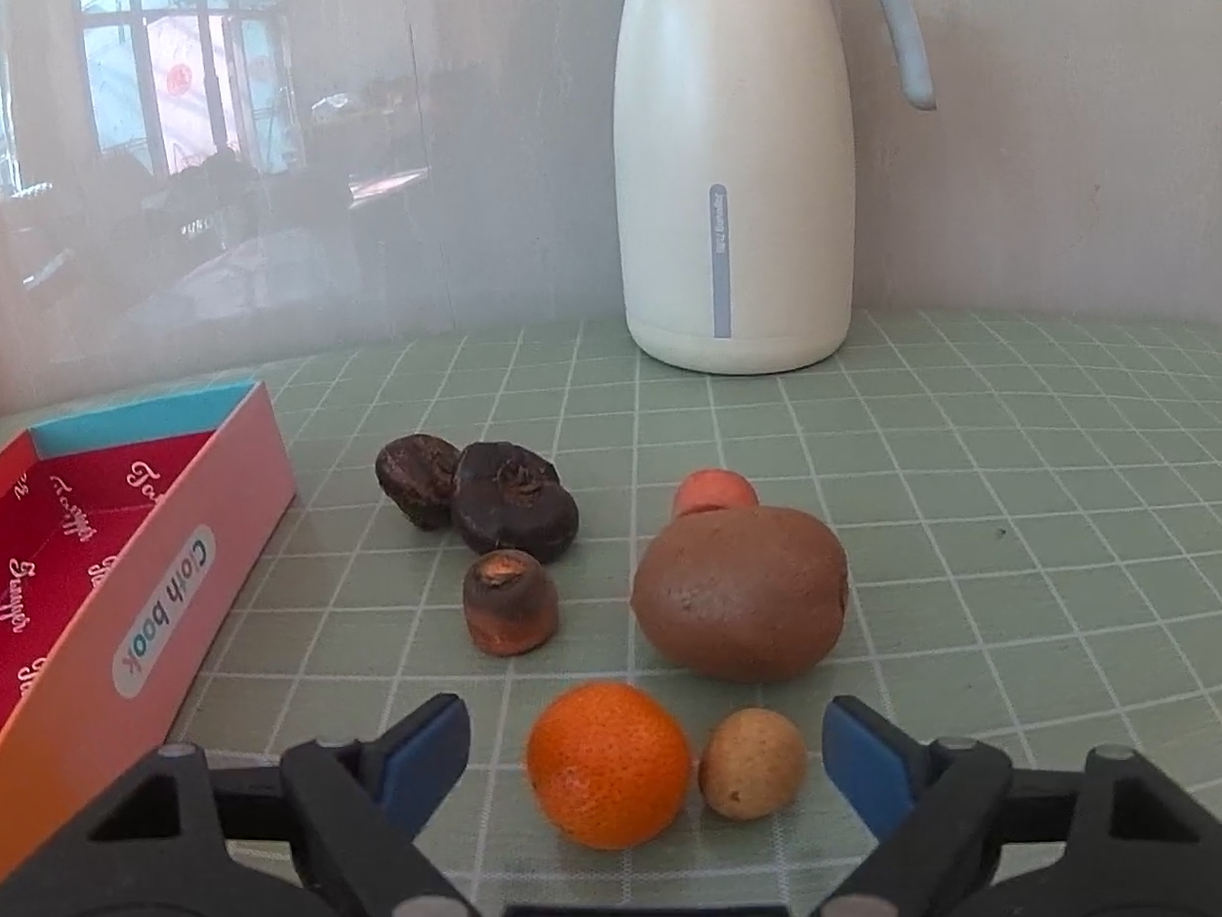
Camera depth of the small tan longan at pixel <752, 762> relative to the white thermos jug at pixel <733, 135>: closer.
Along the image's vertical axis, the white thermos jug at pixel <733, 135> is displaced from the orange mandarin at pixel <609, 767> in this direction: up.
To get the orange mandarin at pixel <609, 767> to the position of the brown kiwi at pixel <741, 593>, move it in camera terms 3.2 centimeters to the right, 3.4 centimeters up and 3.6 centimeters forward.
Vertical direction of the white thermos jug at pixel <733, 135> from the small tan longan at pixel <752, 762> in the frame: up
